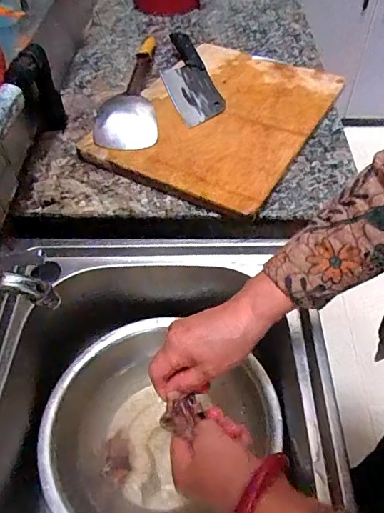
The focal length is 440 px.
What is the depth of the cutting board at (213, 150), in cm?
72.1
